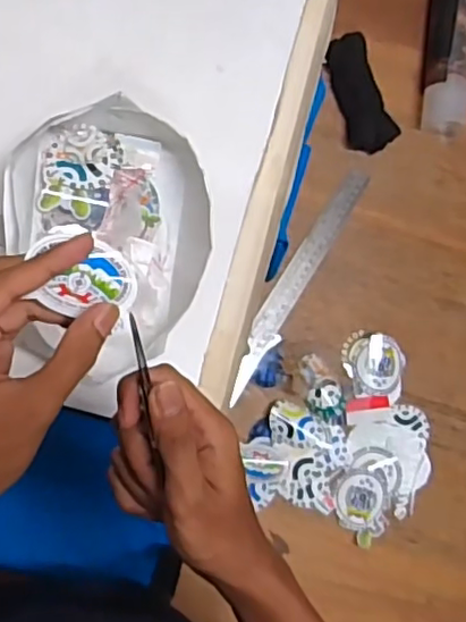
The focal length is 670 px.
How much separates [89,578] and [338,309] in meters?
0.379

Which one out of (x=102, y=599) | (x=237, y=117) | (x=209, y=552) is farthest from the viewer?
(x=237, y=117)

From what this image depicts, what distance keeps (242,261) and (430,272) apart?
0.309 metres

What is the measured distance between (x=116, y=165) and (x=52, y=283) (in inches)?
8.74

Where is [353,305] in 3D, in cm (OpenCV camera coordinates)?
(12.8, -0.6, 76.1)

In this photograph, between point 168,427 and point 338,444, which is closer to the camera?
point 168,427

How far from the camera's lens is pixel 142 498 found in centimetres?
39.1

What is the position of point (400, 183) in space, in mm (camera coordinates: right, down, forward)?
(184, -143, 786)

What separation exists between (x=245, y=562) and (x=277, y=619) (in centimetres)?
4.2

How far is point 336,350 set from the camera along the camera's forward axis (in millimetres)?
755

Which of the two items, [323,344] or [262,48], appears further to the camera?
[323,344]

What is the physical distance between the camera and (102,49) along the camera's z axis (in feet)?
1.777

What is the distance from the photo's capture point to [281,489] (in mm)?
725

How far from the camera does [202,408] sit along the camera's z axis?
0.377 m

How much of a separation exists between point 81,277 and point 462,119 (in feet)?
1.907

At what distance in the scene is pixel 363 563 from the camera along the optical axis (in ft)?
2.446

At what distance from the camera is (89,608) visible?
1.541ft

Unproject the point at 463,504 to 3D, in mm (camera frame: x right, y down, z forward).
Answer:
(248, 212, 781)

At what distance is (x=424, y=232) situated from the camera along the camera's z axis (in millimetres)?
792

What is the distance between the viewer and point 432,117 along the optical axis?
788 mm

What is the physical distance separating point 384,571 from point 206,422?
470 millimetres

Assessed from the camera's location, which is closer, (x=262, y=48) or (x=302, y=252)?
(x=262, y=48)

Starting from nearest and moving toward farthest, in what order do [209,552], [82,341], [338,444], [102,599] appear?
[82,341] → [209,552] → [102,599] → [338,444]
